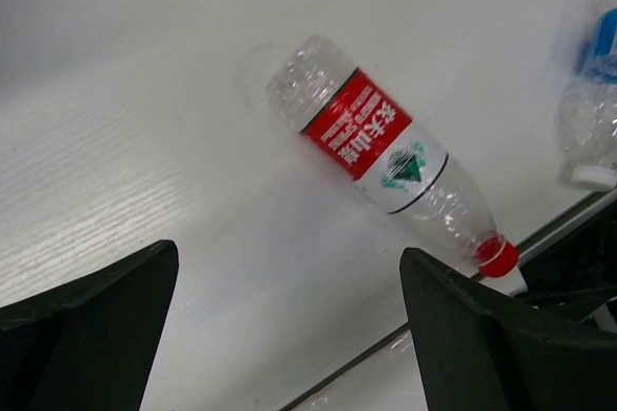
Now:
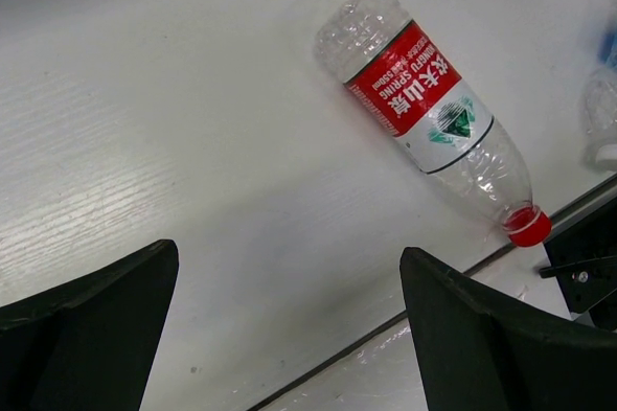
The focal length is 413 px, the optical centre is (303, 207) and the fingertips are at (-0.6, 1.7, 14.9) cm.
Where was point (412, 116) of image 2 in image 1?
[362, 164]
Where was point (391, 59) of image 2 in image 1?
[336, 111]
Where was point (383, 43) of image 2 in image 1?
[328, 95]
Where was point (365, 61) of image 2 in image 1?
[313, 112]
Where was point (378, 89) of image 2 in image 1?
[326, 141]
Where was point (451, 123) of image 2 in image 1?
[400, 170]
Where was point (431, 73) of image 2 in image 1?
[376, 123]
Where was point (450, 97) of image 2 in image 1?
[398, 144]
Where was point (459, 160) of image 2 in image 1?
[414, 202]
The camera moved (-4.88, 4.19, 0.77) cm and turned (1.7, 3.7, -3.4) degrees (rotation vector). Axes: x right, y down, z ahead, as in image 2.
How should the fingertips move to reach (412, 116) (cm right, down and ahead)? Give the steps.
Same point in image 1: (362, 164)
Lens distortion: small
With the camera's turn undone = (362, 164) rotated by (-1.7, -3.7, 3.4) degrees = (337, 179)
Shift in x = 337 - 412 = -75 px
Pixels from centre = 337 - 303 = 34 px
Depth = (focal length * move right - pixels from centre * move ahead) / shift = (413 * (-4.88) - 34 * 0.77) / (-75) = (-2015.44 - 26.18) / (-75) = -2041.62 / (-75) = 27.2 cm
Right of the camera = (x - centre x) * depth / focal length = (412 - 303) * 27.2 / 413 = 7.2 cm
Down from the camera = (y - centre y) * depth / focal length = (116 - 207) * 27.2 / 413 = -6.0 cm
From the fingertips = (right, down, depth) - fingertips = (7.2, -6.0, 27.2) - (-0.6, 1.7, 14.9) = (7.8, -7.7, 12.3) cm
Between the fingers? no
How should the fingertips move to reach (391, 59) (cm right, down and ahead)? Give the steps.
Same point in image 1: (336, 111)
Lens distortion: small
With the camera's turn undone = (336, 111) rotated by (-1.7, -3.7, 3.4) degrees = (314, 125)
Shift in x = 314 - 391 = -77 px
Pixels from centre = 314 - 303 = 11 px
Depth = (focal length * move right - pixels from centre * move ahead) / shift = (413 * (-4.88) - 11 * 0.77) / (-77) = (-2015.44 - 8.47) / (-77) = -2023.91 / (-77) = 26.3 cm
Right of the camera ~ 5.7 cm
Down from the camera ~ -9.6 cm
From the fingertips = (right, down, depth) - fingertips = (5.7, -9.6, 26.3) - (-0.6, 1.7, 14.9) = (6.3, -11.3, 11.4) cm
Between the fingers? no
